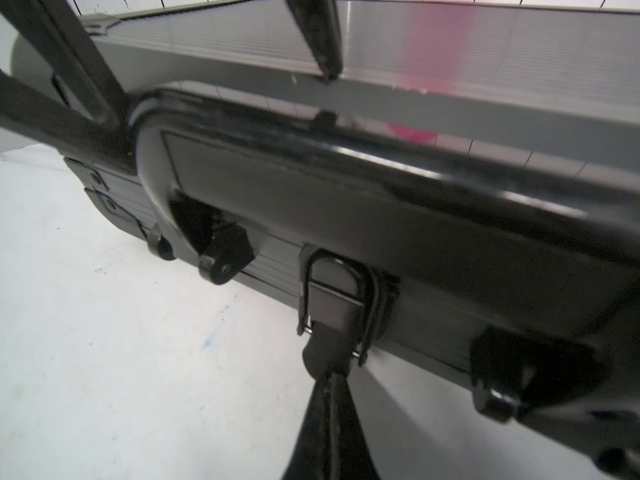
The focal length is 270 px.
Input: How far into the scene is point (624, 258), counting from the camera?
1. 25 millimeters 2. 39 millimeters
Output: 2
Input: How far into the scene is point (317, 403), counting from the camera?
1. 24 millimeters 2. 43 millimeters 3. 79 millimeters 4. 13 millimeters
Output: 3
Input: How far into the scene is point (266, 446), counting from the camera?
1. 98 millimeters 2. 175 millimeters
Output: 1
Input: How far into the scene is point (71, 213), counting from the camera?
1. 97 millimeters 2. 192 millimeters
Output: 2
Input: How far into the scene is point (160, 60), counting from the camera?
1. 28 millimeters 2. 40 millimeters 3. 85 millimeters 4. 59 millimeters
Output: 3
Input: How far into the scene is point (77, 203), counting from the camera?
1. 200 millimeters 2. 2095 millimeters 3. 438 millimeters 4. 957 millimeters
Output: 1
